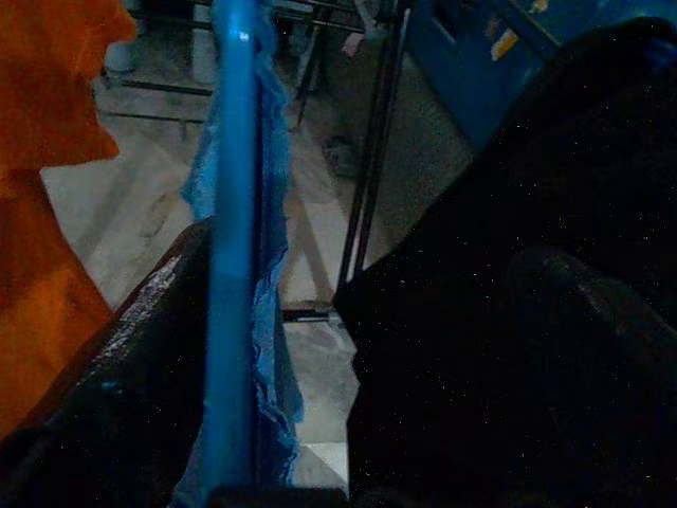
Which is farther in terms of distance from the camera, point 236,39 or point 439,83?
point 439,83

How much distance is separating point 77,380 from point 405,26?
2.208ft

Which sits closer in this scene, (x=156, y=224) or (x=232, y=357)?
(x=232, y=357)

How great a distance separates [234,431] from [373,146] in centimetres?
72.6

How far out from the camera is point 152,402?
0.204ft

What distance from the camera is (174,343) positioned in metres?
0.067

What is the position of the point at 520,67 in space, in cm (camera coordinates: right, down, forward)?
(24.5, -24.4, 57.0)

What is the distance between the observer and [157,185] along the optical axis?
1026 mm

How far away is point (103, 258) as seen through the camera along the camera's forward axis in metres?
0.876

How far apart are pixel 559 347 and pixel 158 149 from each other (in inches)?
45.81

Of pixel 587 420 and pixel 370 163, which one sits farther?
pixel 370 163

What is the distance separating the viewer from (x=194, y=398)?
0.075 meters

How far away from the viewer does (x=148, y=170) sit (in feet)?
3.431

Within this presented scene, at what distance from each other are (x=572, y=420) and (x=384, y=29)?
66.9 centimetres

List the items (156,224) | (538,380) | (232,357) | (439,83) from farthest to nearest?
(156,224), (439,83), (538,380), (232,357)

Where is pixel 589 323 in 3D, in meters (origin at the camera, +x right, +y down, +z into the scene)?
(0.044, 0.013, 0.075)

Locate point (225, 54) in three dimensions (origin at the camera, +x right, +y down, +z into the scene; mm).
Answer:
(-19, -34, 73)

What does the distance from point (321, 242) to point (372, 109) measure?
39.9 cm

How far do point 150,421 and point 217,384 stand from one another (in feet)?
0.039

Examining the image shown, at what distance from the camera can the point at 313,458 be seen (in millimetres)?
764

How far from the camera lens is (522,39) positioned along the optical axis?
56.3cm

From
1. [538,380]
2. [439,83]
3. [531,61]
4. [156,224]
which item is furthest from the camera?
[156,224]

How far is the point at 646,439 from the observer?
6.3 centimetres
